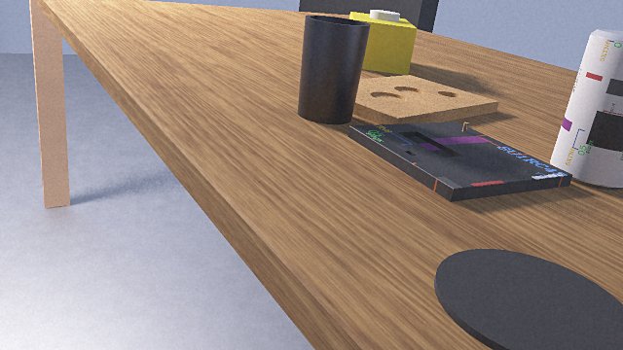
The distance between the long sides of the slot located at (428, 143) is 0.023 m.
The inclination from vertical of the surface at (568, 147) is 0 degrees.
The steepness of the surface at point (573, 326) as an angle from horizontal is 0 degrees.
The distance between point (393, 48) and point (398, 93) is 0.198 m.
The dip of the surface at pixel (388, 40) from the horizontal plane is 90 degrees.
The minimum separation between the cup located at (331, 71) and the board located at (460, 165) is 0.033 m.
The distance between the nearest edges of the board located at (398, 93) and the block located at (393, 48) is 0.066 m.
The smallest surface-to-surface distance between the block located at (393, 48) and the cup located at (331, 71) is 0.256 m.
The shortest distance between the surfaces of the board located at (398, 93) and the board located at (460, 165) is 0.009 m.
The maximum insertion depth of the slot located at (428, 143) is 0.004 m.
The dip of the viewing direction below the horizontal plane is 22 degrees.
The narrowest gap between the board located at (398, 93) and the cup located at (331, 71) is 0.009 m.
